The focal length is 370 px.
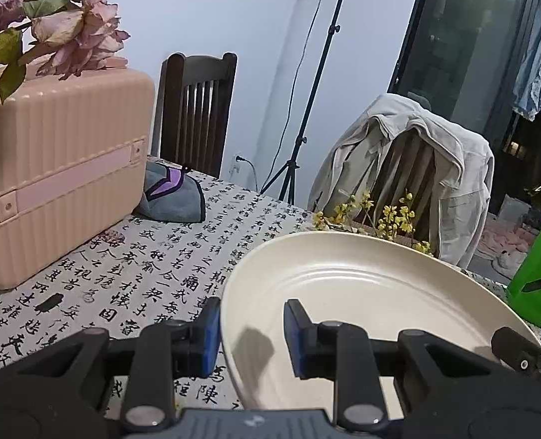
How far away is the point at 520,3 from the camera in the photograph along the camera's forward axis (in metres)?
1.533

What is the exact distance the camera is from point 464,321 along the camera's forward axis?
216mm

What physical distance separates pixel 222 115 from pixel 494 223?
3276mm

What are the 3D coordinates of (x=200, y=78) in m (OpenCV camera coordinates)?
(-0.201, -0.408, 1.014)

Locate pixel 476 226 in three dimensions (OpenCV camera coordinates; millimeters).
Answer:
(787, 30, 1275)

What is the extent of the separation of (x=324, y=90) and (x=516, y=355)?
1.774 m

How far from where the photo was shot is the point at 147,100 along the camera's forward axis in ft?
1.645

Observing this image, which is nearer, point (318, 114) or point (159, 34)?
point (159, 34)

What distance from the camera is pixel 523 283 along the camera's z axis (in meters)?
0.645

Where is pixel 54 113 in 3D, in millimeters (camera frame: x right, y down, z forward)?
(-229, -113, 338)

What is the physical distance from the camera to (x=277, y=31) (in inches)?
64.72

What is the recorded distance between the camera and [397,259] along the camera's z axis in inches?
9.29

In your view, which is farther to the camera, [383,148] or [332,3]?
[332,3]

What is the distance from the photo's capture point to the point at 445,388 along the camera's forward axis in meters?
0.065

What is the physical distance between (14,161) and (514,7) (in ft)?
7.923

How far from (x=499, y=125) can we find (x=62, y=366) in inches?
92.68

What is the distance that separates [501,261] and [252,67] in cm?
251.1

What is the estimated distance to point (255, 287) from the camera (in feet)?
0.592

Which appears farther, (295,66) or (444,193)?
(295,66)

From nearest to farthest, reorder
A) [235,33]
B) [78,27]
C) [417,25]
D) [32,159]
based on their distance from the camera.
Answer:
[78,27] → [32,159] → [235,33] → [417,25]

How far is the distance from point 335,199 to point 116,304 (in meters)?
1.061

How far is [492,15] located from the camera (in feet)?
5.374

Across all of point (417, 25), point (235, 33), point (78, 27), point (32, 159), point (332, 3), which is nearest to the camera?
point (78, 27)
